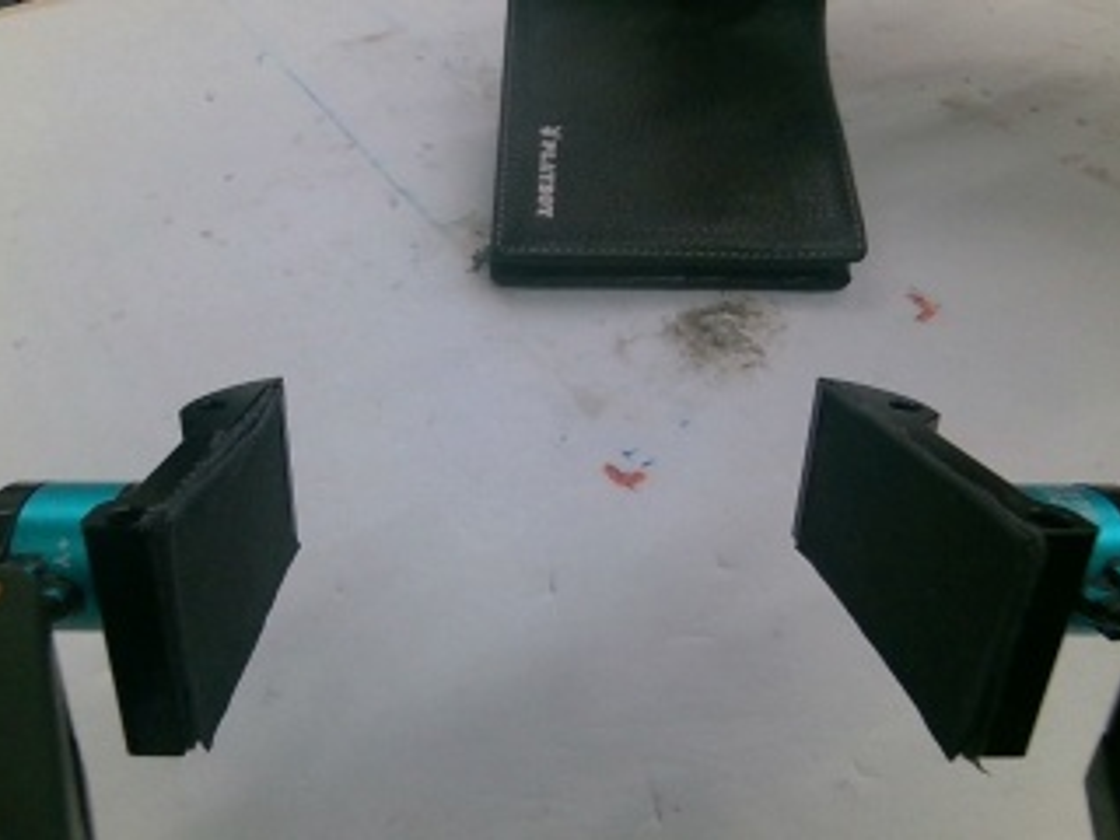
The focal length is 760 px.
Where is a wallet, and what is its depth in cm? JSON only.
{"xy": [677, 148], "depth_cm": 21.8}
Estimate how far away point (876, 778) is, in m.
0.127
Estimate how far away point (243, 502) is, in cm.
8.6
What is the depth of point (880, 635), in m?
0.088
